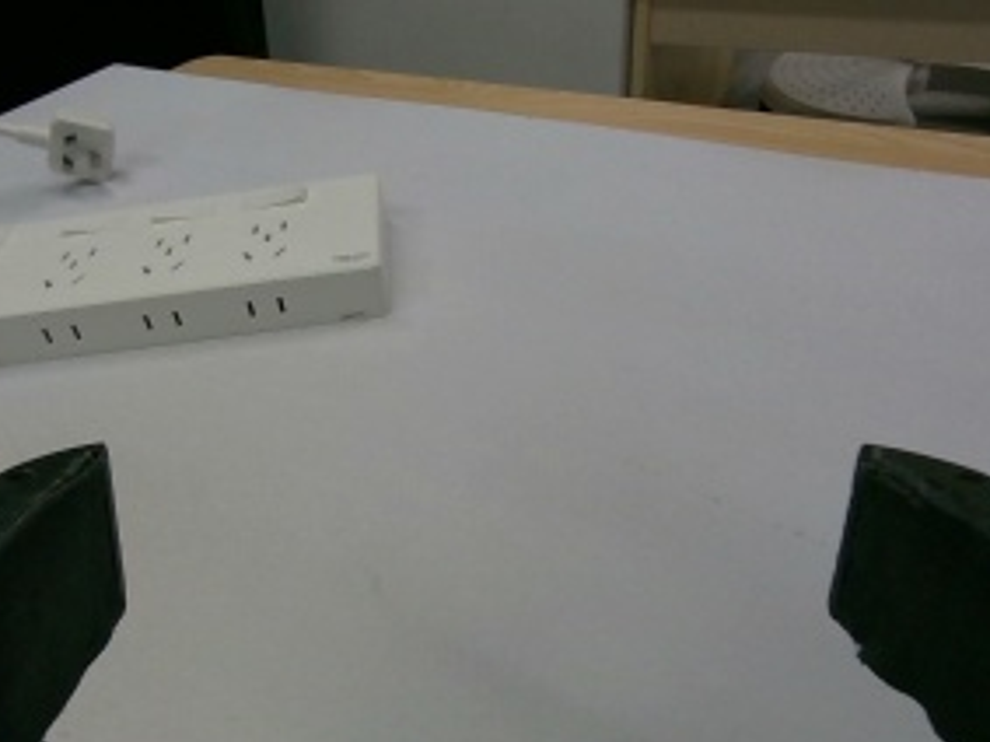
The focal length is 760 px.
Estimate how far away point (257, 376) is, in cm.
29.7
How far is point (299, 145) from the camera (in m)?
0.467
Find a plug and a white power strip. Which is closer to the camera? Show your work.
Plug: at (78, 148), depth ~ 44.6 cm
White power strip: at (260, 260), depth ~ 31.4 cm
Comparison: 31.4 < 44.6
Closer: white power strip
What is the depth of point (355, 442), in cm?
26.1
